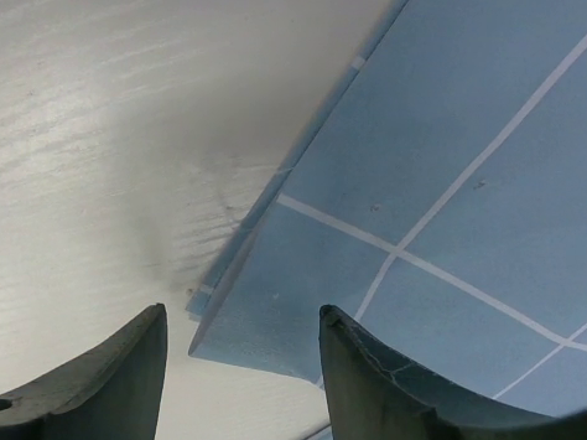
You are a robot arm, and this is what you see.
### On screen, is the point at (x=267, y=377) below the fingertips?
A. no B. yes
B

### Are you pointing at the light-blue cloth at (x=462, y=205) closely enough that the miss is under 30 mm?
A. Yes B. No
B

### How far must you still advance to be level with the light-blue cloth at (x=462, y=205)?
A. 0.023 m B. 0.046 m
A

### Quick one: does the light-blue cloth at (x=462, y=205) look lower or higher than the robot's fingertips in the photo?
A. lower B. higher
B

